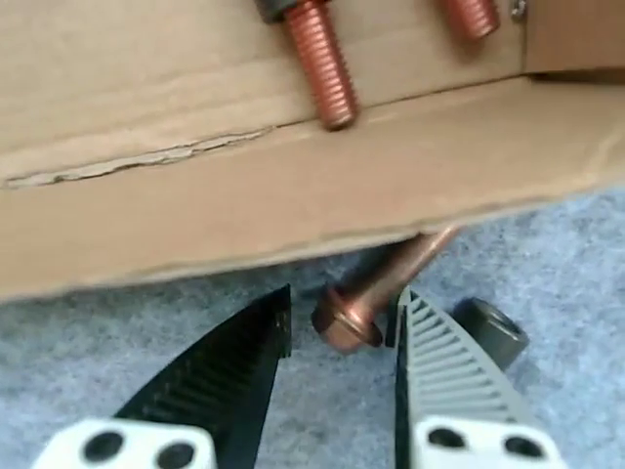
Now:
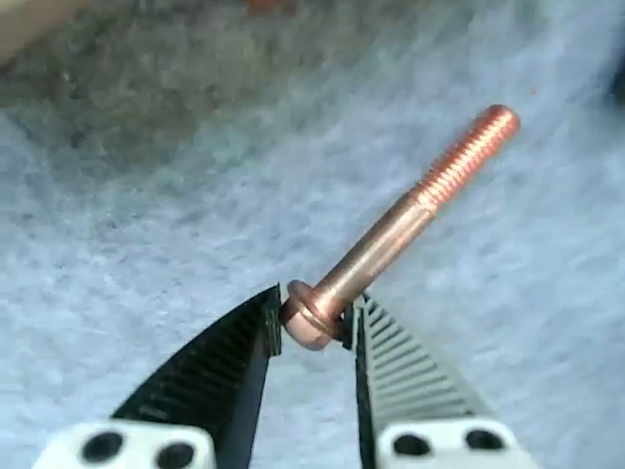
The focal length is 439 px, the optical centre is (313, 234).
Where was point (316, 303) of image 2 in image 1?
moved
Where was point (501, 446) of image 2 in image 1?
on the gripper
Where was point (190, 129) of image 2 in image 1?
[40, 315]
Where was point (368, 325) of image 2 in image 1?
on the gripper
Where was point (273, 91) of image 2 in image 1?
[126, 308]
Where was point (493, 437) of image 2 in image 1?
on the gripper
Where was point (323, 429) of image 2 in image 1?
out of view
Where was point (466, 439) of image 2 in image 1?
on the gripper
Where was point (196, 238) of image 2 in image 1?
[13, 407]
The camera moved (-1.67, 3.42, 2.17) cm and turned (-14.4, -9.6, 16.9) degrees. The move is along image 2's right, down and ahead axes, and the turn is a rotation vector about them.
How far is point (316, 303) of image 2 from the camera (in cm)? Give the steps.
In image 1: it moved, so can't triangulate
Depth by eye ≈ 11.6 cm
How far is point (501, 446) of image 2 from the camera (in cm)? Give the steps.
In image 1: it moves with the camera, so can't triangulate
Depth by eye ≈ 6.9 cm
